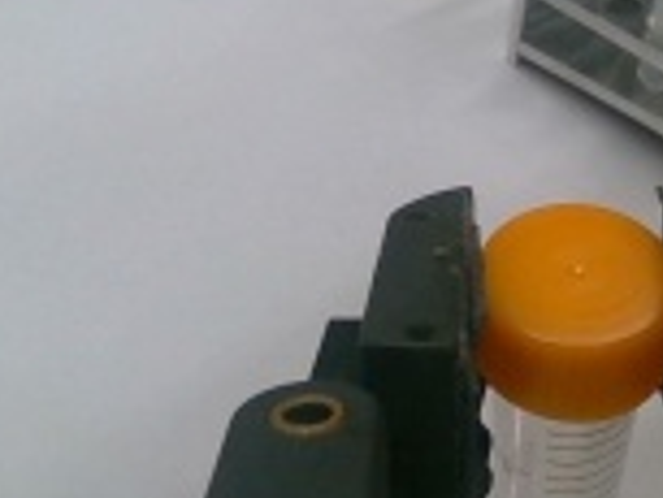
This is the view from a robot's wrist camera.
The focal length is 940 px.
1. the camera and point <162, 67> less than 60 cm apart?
yes
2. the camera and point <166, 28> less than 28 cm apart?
no
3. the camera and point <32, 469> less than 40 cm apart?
yes
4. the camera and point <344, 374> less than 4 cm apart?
no
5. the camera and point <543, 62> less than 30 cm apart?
no
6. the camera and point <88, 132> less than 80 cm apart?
yes
